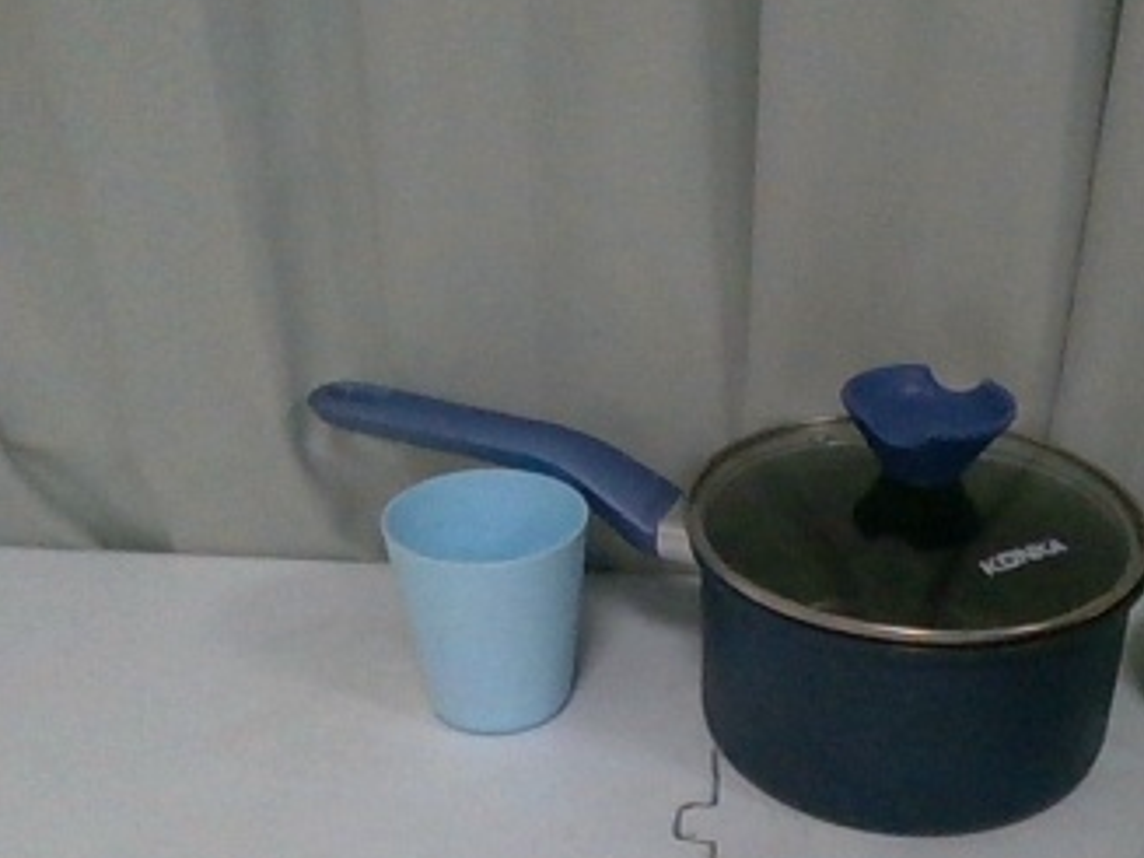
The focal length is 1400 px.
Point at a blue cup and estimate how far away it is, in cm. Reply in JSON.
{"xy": [463, 590], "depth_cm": 50.5}
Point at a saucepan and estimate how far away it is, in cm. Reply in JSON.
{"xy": [851, 688], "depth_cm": 47.3}
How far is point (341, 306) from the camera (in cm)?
57.6
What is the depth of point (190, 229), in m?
0.545
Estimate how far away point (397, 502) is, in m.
0.535
